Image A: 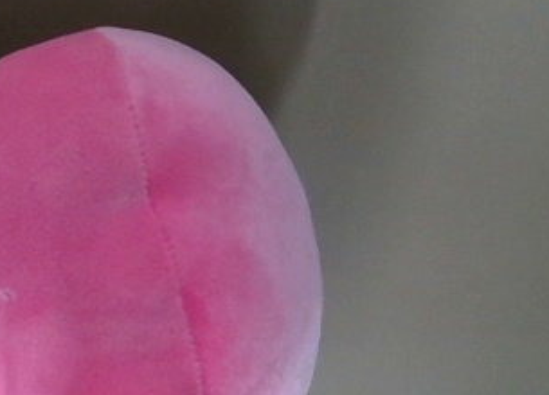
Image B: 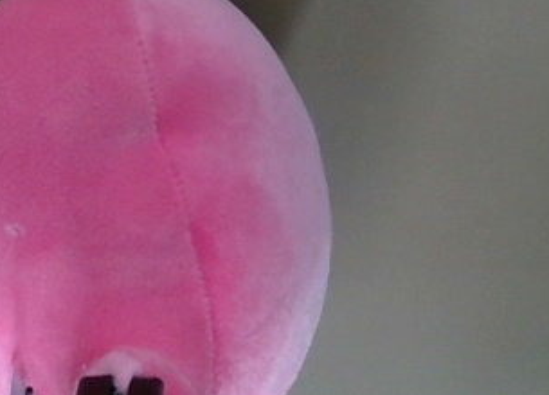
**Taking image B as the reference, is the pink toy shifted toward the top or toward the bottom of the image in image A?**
toward the bottom

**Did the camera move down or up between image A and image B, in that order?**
down

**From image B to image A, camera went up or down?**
up

